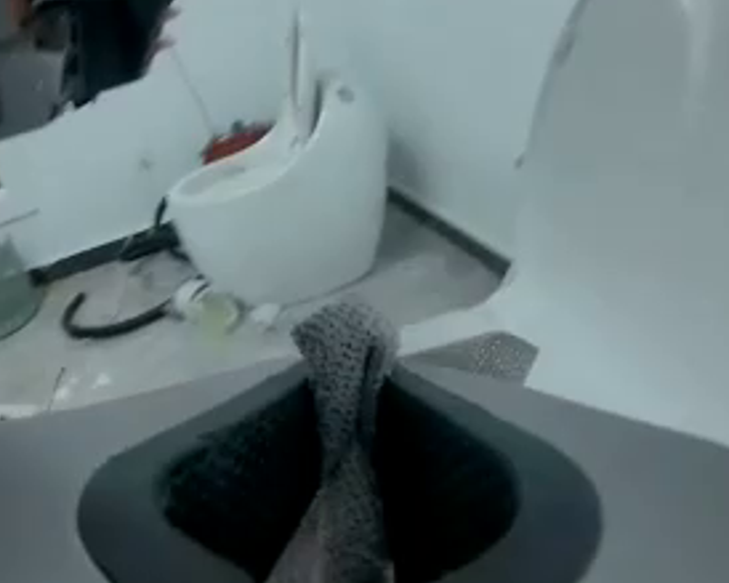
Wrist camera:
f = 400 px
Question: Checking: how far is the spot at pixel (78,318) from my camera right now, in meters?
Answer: 1.442 m

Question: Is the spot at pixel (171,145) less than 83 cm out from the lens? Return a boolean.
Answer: False

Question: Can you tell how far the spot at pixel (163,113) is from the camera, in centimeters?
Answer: 153.5 cm

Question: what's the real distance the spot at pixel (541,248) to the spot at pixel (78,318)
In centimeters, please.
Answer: 165.6 cm

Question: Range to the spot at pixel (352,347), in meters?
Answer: 0.106 m

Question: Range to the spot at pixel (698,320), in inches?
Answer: 12.6 in

